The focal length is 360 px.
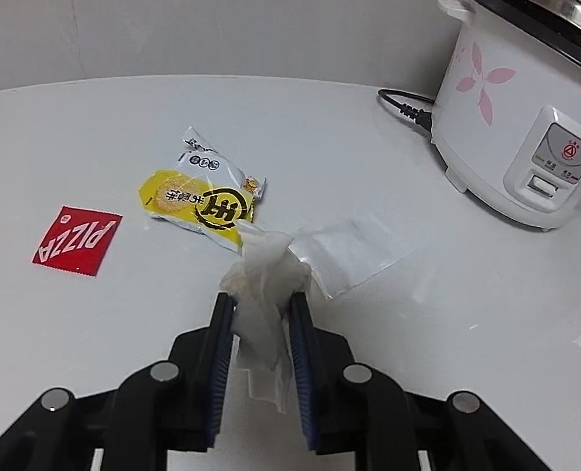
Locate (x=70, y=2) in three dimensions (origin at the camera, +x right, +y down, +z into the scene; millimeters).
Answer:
(-279, -298, 321)

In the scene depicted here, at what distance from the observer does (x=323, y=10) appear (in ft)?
1.26

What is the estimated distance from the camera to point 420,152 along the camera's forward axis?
395 mm

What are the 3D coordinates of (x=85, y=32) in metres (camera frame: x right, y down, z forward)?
(-0.269, -0.269, 0.361)

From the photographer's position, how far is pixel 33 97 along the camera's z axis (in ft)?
1.27

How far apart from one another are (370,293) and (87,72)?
18.27 inches

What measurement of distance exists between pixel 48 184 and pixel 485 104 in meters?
0.43

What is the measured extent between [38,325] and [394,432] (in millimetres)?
255

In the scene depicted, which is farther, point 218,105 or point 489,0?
point 218,105

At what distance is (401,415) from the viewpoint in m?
0.07

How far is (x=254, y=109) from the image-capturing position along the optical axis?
0.40 m

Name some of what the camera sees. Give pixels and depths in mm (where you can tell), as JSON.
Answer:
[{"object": "clear plastic bag", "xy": [357, 255]}, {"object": "crumpled white tissue", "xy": [264, 287], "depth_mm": 109}, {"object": "counter", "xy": [459, 333], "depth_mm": 255}, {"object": "white rice cooker", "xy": [540, 113], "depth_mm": 233}, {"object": "red PIZZA packet", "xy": [76, 241], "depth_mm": 257}, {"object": "yellow snack wrapper", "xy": [206, 203], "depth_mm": 278}]

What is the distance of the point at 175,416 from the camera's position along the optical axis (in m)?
0.07

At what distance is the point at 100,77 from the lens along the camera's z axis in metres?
0.42

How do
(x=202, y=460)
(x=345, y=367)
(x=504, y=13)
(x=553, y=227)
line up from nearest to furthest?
(x=345, y=367)
(x=202, y=460)
(x=504, y=13)
(x=553, y=227)

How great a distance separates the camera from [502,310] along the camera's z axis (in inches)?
10.74

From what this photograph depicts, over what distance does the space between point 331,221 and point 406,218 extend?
0.246ft

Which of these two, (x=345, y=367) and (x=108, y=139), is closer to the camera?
(x=345, y=367)
